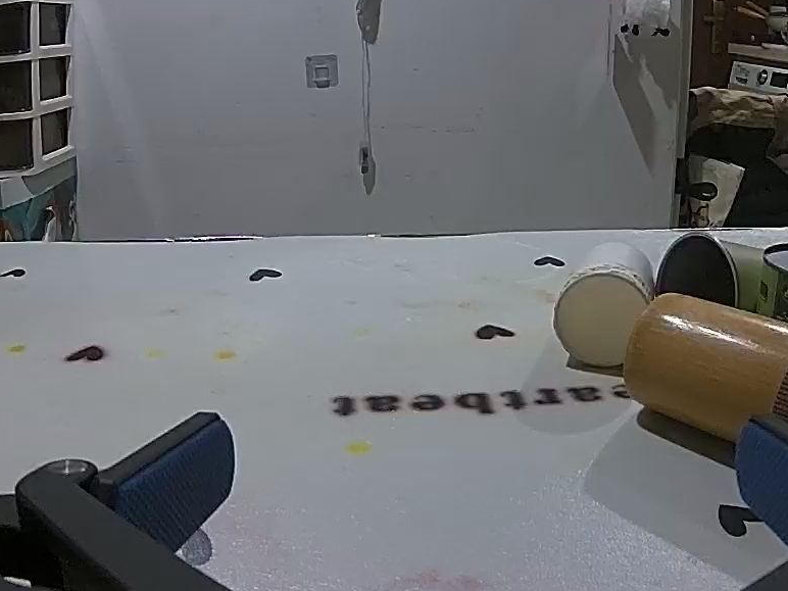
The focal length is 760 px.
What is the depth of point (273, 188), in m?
1.30
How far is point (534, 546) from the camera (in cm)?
30.7
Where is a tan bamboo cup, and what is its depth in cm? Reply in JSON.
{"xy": [710, 365], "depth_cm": 36.8}
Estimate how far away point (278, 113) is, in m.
1.27
